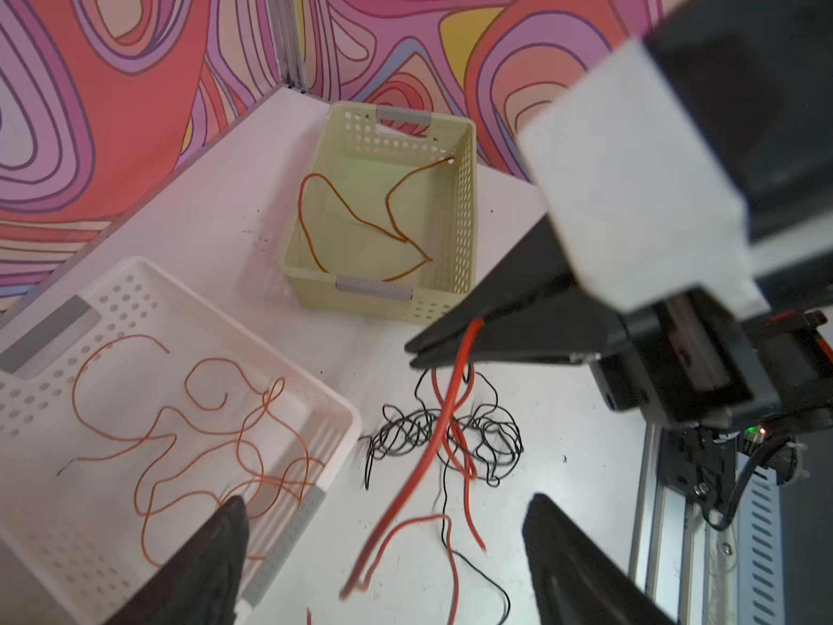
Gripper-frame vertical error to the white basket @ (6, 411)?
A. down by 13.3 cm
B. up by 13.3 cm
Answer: A.
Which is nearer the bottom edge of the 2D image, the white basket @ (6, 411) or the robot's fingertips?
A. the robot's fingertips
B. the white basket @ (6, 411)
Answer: A.
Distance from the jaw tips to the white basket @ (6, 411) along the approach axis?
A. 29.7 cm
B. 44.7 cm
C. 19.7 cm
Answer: C.
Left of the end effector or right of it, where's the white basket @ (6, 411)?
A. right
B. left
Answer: B.
